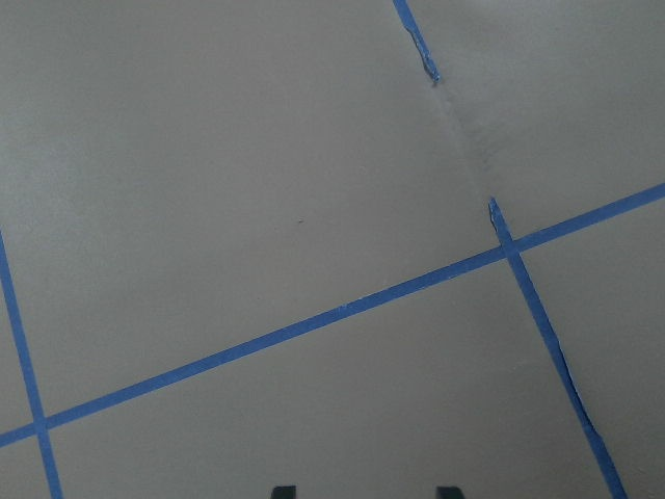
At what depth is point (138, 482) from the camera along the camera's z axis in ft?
1.25

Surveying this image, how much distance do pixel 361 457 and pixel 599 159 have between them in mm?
290

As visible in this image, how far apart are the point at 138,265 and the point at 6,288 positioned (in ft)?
0.41

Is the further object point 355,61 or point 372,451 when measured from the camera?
point 355,61

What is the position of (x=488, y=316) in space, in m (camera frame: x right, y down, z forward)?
(0.117, 0.048, 0.364)

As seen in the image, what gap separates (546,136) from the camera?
37.8 cm

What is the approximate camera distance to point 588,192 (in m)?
0.37

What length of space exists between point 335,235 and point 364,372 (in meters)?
0.11

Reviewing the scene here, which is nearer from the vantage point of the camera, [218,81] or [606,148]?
[606,148]

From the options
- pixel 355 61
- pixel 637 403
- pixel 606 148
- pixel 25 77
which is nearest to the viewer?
pixel 637 403

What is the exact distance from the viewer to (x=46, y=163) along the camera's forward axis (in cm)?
43.6

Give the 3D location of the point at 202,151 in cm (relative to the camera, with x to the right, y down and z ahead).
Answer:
(-11.3, -8.7, 41.7)

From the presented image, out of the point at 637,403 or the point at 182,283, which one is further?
the point at 182,283

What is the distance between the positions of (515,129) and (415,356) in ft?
0.64

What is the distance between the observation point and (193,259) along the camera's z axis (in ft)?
1.32

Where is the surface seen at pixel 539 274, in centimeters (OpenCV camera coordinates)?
(15.5, 1.7, 36.3)

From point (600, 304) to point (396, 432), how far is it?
6.98 inches

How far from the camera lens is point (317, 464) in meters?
0.36

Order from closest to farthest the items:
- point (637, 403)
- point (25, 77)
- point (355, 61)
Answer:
point (637, 403) < point (355, 61) < point (25, 77)

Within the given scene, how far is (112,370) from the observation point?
0.40 m

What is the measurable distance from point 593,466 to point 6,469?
45.8 centimetres

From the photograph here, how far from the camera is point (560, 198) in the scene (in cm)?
37.0

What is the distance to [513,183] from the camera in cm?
37.6
